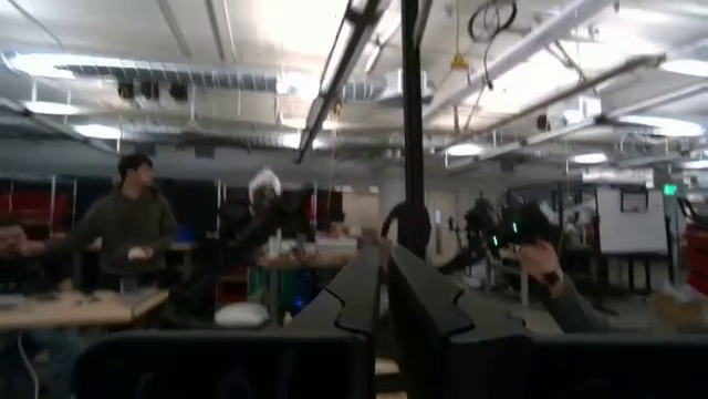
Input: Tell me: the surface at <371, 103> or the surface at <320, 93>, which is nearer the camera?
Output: surface at <320, 93>
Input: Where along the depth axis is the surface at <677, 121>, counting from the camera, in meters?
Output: 4.59
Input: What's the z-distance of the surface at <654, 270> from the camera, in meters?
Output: 4.80
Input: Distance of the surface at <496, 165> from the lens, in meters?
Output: 5.47
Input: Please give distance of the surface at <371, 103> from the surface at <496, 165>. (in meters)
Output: 2.35
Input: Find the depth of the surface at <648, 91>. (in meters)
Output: 3.76
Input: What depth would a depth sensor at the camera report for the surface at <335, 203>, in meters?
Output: 4.96
